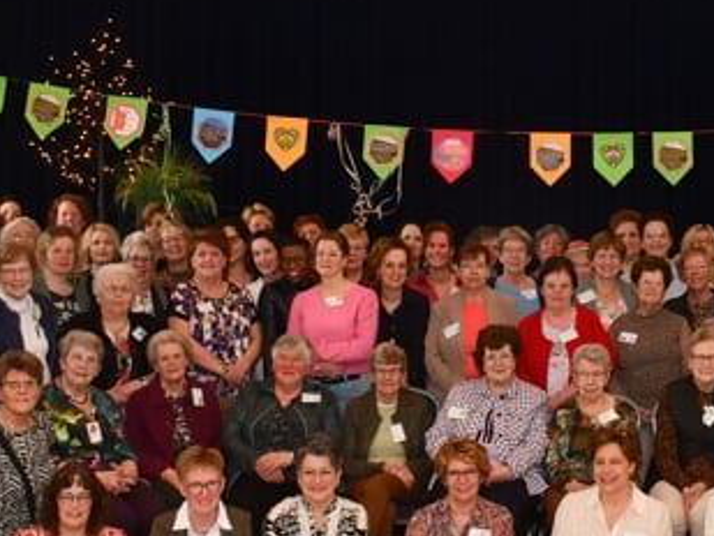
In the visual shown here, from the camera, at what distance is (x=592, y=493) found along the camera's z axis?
16.9ft

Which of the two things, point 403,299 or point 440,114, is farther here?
point 440,114

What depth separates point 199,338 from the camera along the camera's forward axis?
6.23m

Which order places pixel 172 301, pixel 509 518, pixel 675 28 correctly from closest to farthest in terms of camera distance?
pixel 509 518 → pixel 172 301 → pixel 675 28

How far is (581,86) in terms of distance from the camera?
10.7 metres

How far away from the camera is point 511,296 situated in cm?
652

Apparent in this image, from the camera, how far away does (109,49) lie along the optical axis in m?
10.7

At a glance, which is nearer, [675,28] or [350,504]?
[350,504]

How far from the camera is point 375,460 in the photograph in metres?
5.73

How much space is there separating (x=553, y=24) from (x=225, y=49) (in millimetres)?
2356

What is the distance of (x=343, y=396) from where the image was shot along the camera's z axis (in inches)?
239

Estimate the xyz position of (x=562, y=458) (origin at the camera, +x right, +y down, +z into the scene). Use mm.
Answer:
(776, 723, 5579)

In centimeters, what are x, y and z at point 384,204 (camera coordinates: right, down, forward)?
(20, -46, 1069)

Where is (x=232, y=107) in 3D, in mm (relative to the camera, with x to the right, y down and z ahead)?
(-873, -1138, 10688)

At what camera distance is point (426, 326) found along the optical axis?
254 inches

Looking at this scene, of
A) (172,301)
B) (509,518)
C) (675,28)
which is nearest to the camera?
(509,518)

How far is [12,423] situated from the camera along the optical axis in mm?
5322

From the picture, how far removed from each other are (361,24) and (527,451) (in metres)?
5.73

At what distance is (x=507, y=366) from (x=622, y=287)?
1186 millimetres

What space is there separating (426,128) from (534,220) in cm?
111

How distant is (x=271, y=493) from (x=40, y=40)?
5956 millimetres

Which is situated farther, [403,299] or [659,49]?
[659,49]

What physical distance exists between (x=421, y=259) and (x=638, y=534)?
279cm
